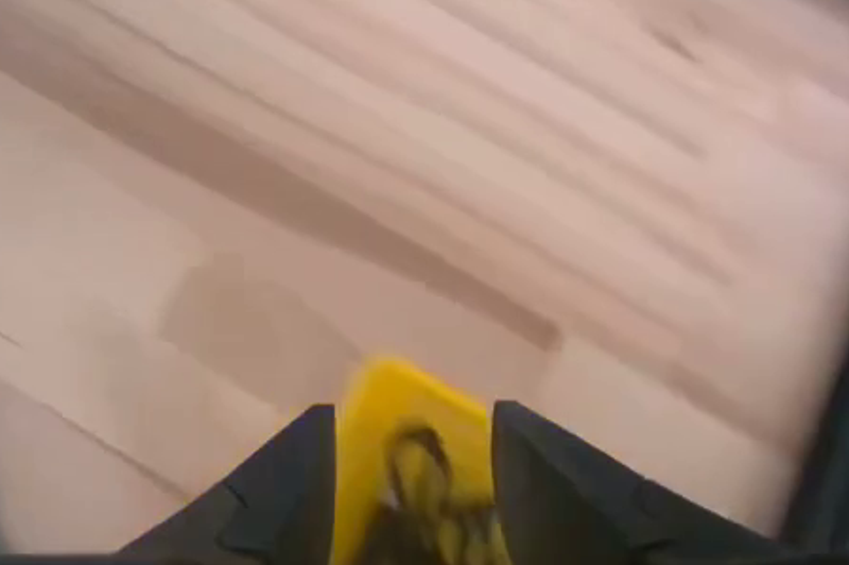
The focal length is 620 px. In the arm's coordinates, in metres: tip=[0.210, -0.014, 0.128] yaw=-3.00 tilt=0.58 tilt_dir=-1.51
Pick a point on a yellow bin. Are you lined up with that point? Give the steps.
Yellow bin: pixel (411, 405)
Where the gripper would land: (375, 442)
Offset right in the image ≈ 0.012 m
Offset up in the image ≈ 0.011 m
Image right, in the arm's axes = (cos(yaw), sin(yaw)) = (cos(-3.00), sin(-3.00)) = (-0.990, -0.141)
Image up, in the arm's axes = (-sin(yaw), cos(yaw)) = (0.141, -0.990)
Move = offset right × image right + offset up × image up = 0.012 × (-0.990, -0.141) + 0.011 × (0.141, -0.990) = (-0.010, -0.013) m
New position = tip + move = (0.210, -0.014) + (-0.010, -0.013) = (0.200, -0.027) m
Length of the move = √((-0.010)² + (-0.013)²) = 0.016 m
Lined up (within 0.02 m)? 0.016 < 0.02, so yes
